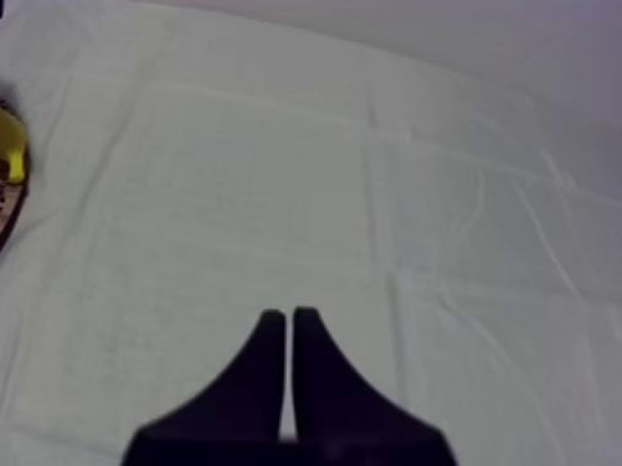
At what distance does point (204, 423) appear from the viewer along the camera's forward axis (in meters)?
0.061

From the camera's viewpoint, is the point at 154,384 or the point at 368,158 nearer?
the point at 154,384

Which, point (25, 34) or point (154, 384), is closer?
point (154, 384)

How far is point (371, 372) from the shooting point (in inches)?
11.71

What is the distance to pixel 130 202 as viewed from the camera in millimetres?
346

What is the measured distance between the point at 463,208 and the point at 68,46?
45.6cm

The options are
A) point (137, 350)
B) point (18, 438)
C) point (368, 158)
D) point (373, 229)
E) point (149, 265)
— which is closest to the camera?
point (18, 438)

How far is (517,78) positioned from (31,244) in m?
0.636

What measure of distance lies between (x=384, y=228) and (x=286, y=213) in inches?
3.17

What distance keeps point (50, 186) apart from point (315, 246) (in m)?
0.214

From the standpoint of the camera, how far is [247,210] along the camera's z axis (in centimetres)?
36.8

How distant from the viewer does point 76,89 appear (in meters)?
0.419

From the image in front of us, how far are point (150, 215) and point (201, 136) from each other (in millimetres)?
104

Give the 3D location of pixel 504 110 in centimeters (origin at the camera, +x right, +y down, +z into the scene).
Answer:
(25.4, -16.0, 58.3)

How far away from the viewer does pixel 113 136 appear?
39.0cm

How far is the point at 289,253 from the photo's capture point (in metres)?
0.348

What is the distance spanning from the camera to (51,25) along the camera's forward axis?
489 millimetres

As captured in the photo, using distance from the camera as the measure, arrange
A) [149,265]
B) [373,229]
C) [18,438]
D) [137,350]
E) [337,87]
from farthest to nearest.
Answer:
1. [337,87]
2. [373,229]
3. [149,265]
4. [137,350]
5. [18,438]

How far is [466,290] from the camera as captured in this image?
0.361m

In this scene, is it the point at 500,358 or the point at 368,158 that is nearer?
the point at 500,358

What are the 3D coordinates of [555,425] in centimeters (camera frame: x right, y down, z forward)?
(17.6, 13.8, 29.4)

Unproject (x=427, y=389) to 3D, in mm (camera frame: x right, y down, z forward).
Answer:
(75, 101, 294)

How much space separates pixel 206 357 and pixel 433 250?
20.4cm
